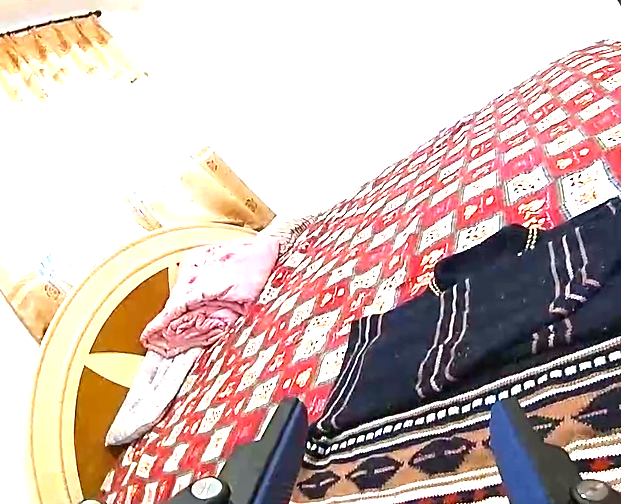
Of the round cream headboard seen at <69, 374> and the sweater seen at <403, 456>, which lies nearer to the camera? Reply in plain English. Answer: The sweater is closest.
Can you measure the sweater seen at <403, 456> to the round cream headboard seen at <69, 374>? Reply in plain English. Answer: The distance is about 1.43 m.
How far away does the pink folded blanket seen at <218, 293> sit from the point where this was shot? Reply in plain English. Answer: Estimated at 1.50 m.
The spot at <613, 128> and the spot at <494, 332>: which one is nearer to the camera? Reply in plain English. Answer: That's the spot at <494, 332>.
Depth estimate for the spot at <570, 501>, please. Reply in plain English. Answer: Maybe 0.06 m.
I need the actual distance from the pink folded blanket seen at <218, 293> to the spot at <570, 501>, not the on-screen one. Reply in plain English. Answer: About 1.50 m.
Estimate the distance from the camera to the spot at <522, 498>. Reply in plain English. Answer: 0.07 m or so.
